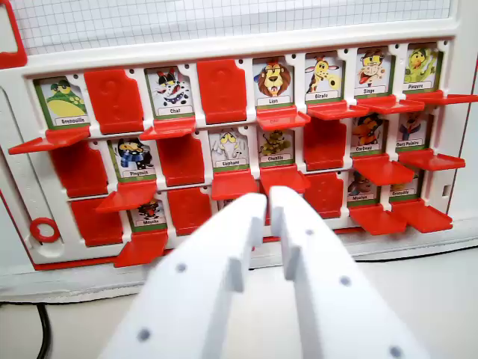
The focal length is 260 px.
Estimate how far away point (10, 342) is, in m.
0.183
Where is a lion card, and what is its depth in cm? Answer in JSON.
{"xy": [274, 81], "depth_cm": 16.3}
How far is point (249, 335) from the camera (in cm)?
17.8
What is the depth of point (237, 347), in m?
0.174
